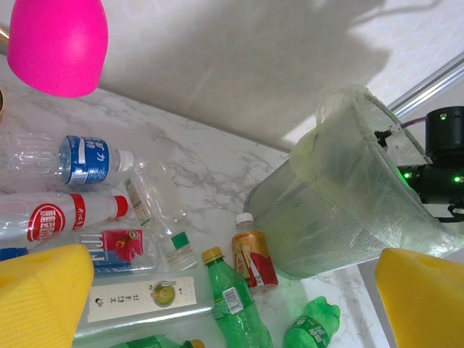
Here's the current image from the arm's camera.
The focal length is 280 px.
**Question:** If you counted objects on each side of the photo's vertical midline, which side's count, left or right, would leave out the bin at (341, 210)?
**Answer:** left

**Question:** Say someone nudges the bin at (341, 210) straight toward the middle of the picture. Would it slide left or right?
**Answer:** left

